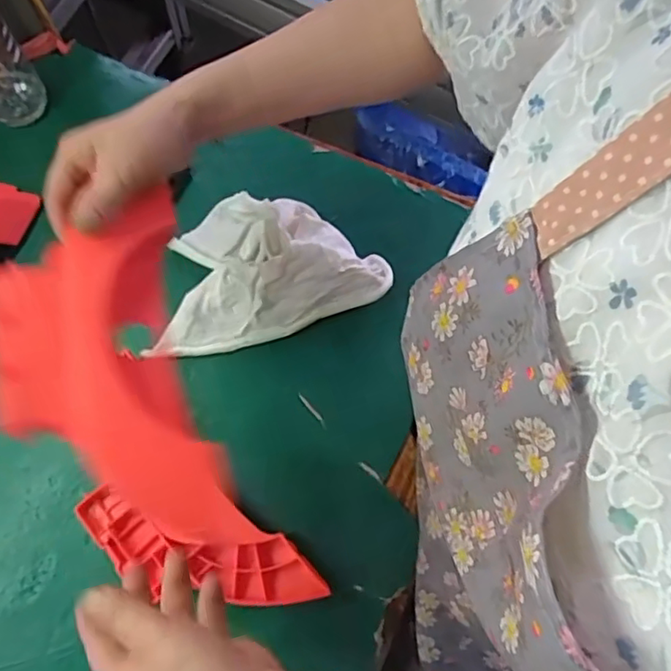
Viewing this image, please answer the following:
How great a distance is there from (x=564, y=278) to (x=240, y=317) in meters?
0.334

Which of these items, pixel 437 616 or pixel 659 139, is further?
pixel 437 616

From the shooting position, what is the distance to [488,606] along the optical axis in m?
0.268

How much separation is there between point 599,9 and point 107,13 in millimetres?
1379

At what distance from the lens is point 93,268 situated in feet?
1.146

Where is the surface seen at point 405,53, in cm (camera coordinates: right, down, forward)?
(4.5, -18.6, 39.2)

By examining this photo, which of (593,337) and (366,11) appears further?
(366,11)

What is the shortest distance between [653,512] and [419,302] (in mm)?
162

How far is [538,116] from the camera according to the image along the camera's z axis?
253 mm

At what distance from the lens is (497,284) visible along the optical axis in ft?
0.871

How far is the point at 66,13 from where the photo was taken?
1013 millimetres

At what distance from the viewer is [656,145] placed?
8.15 inches

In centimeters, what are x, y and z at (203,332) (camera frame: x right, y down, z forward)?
(-11.9, -0.3, 52.1)

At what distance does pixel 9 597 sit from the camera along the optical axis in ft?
1.469

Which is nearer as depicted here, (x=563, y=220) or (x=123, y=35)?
(x=563, y=220)

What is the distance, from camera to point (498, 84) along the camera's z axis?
310 mm

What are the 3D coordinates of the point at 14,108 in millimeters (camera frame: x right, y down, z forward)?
(-330, -233, 586)

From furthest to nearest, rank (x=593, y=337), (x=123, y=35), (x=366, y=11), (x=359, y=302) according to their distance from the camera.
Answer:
(x=123, y=35)
(x=359, y=302)
(x=366, y=11)
(x=593, y=337)

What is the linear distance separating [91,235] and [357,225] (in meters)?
0.271

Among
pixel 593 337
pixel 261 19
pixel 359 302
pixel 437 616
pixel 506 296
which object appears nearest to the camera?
pixel 593 337

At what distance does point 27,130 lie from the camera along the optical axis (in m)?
0.596

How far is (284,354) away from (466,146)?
0.332 m

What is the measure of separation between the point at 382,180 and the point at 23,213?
1.135ft
